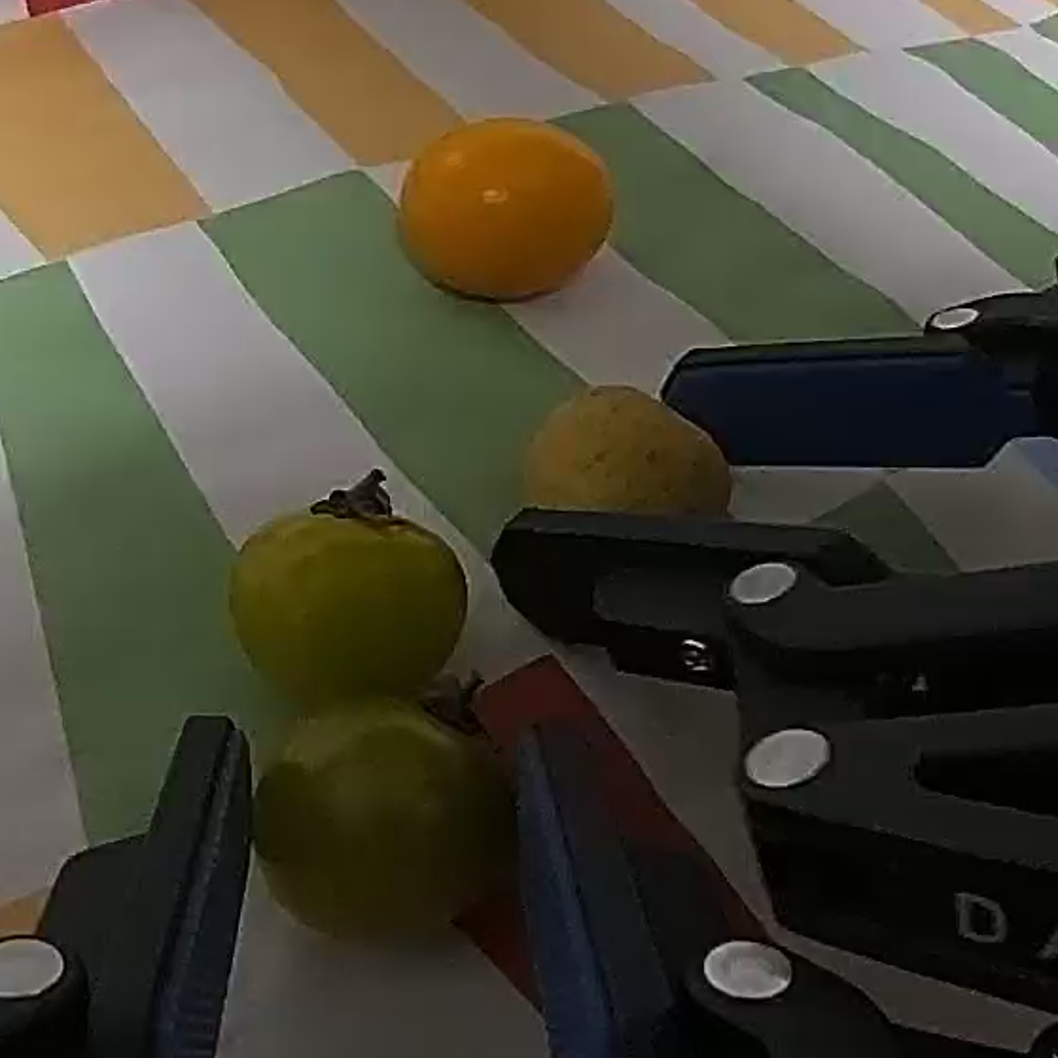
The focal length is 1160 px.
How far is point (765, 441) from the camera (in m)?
0.169
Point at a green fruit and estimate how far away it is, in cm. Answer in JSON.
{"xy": [347, 602], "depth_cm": 13.6}
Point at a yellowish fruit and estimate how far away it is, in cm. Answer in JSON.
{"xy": [608, 447], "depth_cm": 15.6}
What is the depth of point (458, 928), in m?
0.130
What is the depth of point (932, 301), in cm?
21.8
